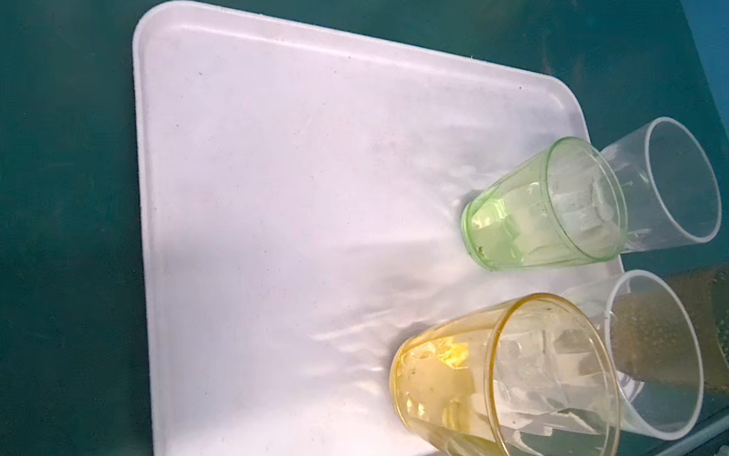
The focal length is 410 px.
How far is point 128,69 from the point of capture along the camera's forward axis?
0.215m

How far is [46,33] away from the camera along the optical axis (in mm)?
199

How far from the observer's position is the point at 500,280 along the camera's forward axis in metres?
0.315

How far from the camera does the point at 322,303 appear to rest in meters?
0.239

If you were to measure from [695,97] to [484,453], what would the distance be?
1.917 feet

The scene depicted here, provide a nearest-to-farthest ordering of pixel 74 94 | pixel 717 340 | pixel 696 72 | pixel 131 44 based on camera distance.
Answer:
pixel 74 94 → pixel 131 44 → pixel 717 340 → pixel 696 72

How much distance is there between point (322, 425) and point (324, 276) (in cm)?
7.6

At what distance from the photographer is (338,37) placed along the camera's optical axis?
284mm

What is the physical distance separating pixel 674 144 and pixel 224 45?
0.320 meters

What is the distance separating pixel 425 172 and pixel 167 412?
0.216m

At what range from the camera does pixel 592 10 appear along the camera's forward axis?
1.611 ft

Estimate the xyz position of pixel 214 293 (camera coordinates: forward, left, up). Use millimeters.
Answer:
(209, 79, -33)

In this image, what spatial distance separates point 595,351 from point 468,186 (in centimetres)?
13.8

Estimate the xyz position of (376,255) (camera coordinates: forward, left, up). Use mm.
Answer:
(266, -6, -18)

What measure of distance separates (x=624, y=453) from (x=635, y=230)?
0.574 feet

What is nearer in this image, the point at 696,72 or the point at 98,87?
the point at 98,87

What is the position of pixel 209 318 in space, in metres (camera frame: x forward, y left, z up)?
(0.204, 0.080, -0.044)

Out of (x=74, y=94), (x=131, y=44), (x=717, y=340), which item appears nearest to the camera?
(x=74, y=94)

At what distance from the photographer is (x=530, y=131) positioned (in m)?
0.378

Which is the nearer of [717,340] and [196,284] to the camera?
[196,284]

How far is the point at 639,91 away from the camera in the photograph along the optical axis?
50.0 centimetres

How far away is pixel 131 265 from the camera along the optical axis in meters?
0.193

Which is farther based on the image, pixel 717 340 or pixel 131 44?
pixel 717 340
